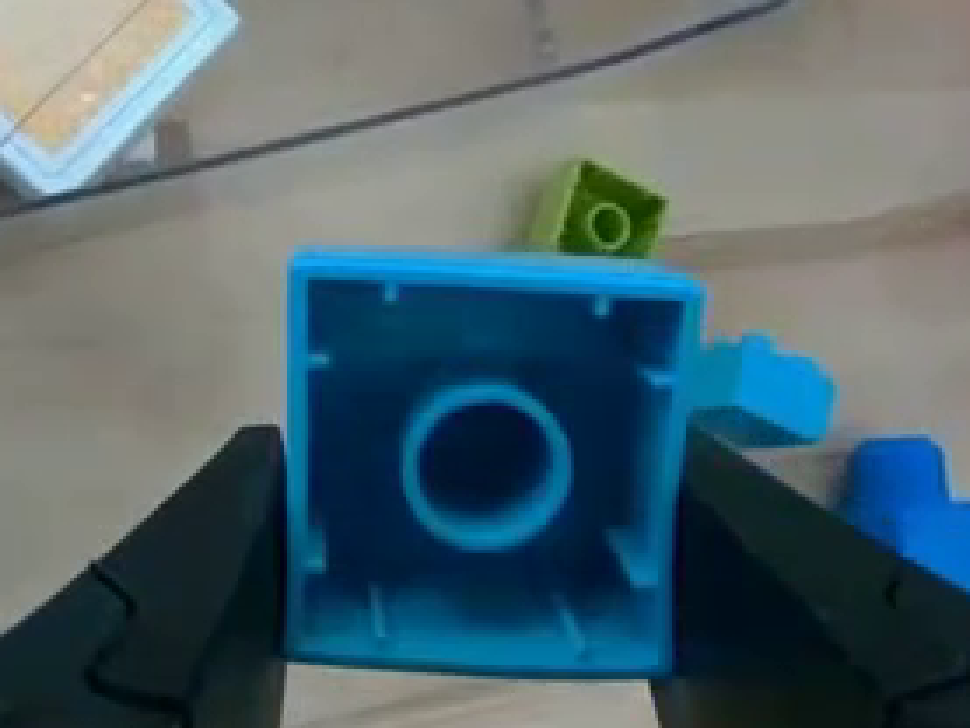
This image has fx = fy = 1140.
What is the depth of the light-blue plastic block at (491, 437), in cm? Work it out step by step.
Actual span: about 3.4 cm
Edges: (485, 673), (496, 257)
Span in the image = sqrt((496 - 485)^2 + (673 - 257)^2) = 416 px
Depth = focal length * actual span / span in the image = 1140 * 3.4 / 416 = 9.3 cm
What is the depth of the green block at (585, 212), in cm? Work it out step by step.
Actual span: about 3.7 cm
Edges: (541, 197), (660, 237)
Span in the image = sqrt((660 - 541)^2 + (237 - 197)^2) = 126 px
Depth = focal length * actual span / span in the image = 1140 * 3.7 / 126 = 33.5 cm
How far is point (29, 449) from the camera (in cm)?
28.7
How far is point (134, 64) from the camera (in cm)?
26.8
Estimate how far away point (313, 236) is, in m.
0.319
